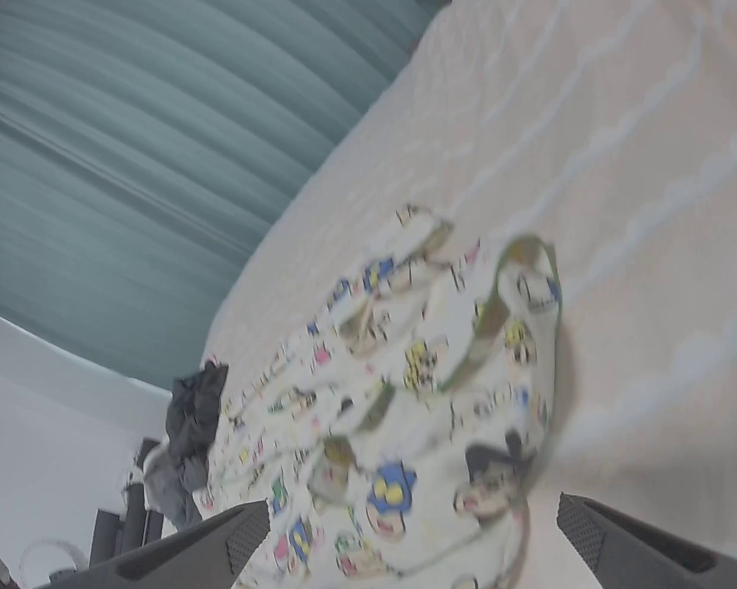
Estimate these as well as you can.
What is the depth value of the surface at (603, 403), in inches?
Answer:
4.2 inches
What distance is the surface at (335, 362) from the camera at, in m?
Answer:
0.292 metres
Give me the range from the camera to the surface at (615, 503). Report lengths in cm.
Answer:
8.1 centimetres
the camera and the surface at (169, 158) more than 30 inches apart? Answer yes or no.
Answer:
yes
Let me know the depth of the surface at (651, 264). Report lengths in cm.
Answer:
11.9 centimetres
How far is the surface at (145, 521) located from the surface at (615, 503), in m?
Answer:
2.745 metres
